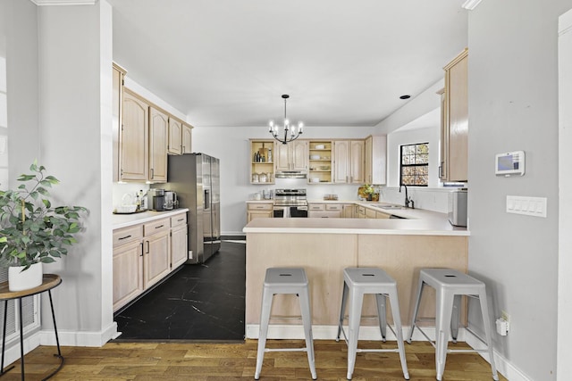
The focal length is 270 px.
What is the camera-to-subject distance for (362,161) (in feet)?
19.7

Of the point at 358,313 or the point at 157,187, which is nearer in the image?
the point at 358,313

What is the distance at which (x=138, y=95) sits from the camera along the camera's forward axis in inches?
130

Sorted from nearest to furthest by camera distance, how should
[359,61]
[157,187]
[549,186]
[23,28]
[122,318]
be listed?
1. [549,186]
2. [23,28]
3. [122,318]
4. [359,61]
5. [157,187]

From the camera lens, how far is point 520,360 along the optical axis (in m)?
1.63

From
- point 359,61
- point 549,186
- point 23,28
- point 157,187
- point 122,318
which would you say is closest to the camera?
point 549,186

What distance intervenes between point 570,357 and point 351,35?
2.68 metres

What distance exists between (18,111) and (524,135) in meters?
3.36

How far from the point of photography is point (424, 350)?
6.62 ft

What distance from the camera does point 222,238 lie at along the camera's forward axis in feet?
19.6

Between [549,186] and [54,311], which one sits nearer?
[549,186]

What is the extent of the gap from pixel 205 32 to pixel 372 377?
3.05 m

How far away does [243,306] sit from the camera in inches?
108

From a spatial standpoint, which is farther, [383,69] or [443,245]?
[383,69]

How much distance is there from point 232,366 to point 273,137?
4881 millimetres

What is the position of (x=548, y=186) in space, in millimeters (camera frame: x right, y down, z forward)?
(1416, -19, 1444)

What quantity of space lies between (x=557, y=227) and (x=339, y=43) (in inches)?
88.3

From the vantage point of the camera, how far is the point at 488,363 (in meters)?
1.86

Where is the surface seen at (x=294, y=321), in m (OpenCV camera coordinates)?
(0.07, 1.06, 2.15)

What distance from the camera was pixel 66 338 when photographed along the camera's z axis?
2055 millimetres

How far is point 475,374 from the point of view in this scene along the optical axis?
1.75 m

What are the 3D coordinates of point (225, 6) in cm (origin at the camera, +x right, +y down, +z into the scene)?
(-48, -146, 212)

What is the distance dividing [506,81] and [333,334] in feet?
7.13
